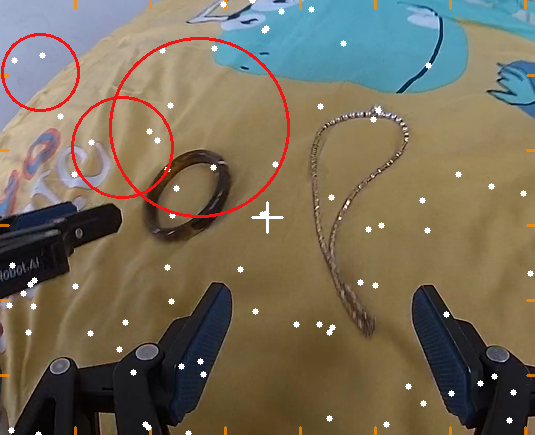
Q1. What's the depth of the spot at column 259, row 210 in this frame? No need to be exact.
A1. 0.21 metres.

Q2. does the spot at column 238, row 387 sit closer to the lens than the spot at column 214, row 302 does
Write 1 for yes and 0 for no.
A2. 0

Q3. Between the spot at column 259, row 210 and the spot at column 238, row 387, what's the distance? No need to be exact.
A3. 0.11 metres.

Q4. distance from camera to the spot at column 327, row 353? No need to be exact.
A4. 0.15 metres.

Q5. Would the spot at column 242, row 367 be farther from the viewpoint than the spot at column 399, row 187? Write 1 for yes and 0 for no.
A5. 0

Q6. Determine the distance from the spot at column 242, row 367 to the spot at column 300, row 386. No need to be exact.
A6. 0.03 metres.

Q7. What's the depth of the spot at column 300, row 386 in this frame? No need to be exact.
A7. 0.14 metres.

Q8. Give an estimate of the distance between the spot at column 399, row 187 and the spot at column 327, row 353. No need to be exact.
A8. 0.11 metres.

